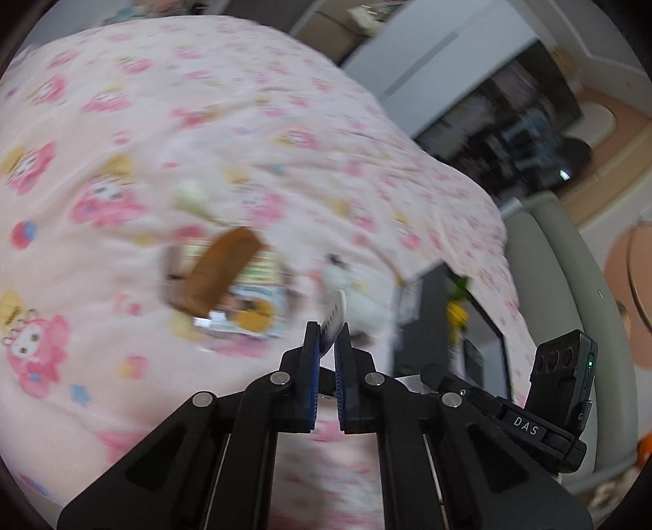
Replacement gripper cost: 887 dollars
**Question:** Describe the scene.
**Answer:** A black gripper reaches over a bed covered with a white sheet printed with pink cartoon characters. On the sheet are a brown object on top of colourful packaging, a small whitish item and a dark open box with things inside. A grey-green padded edge, a floor and white furniture are visible on the right.

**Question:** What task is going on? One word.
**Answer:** Tidying

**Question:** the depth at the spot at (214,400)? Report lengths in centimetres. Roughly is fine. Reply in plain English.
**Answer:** Somewhere near 6 centimetres.

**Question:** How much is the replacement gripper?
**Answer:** 887 dollars

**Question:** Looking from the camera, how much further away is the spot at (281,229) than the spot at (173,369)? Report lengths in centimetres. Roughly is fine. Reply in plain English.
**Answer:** 16 centimetres.

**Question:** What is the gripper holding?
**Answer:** It seems to be holding a thin, whitish flat object between its fingertips.

